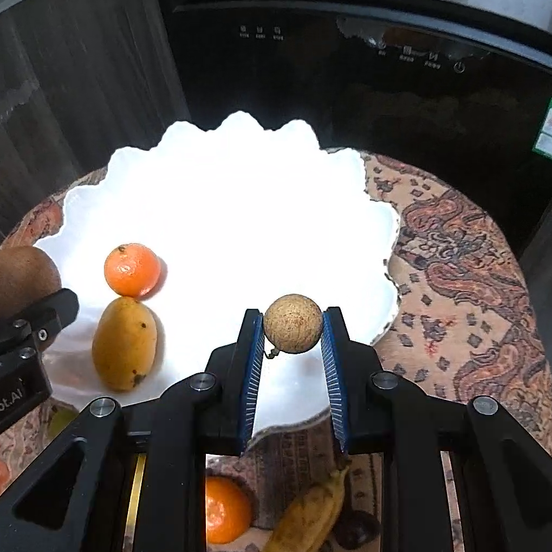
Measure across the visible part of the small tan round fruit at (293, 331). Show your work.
True size ≈ 2.1 cm
Endpoints: (288, 295), (297, 353)
Size in pixels = sqrt((297 - 288)^2 + (353 - 295)^2) = 59 px
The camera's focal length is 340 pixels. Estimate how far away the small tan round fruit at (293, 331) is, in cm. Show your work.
Distance = focal length * true size / size in pixels = 340 * 2.1 / 59 = 12.1 cm
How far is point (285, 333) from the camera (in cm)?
11.0
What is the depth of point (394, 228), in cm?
19.9
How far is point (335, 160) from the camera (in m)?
0.255
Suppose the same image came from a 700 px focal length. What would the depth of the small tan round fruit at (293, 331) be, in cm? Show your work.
Distance = focal length * true size / size in pixels = 700 * 2.1 / 59 = 24.9 cm
